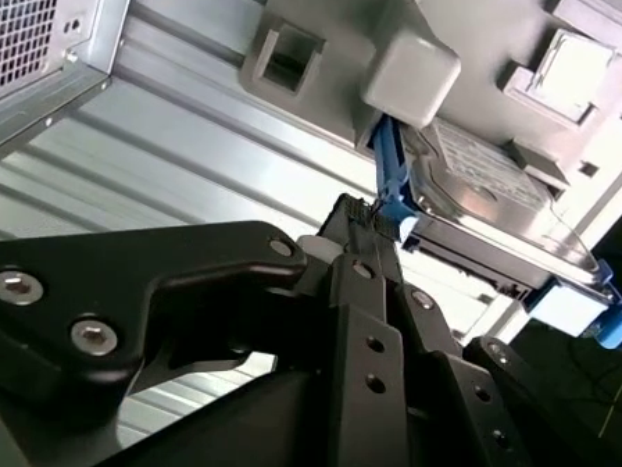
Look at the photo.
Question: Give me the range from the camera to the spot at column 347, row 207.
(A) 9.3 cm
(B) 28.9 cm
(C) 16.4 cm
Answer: C

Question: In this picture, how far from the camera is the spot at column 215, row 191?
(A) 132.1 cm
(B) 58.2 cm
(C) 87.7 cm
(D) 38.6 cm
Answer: D

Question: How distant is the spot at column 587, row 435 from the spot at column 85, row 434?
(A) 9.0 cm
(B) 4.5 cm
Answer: A

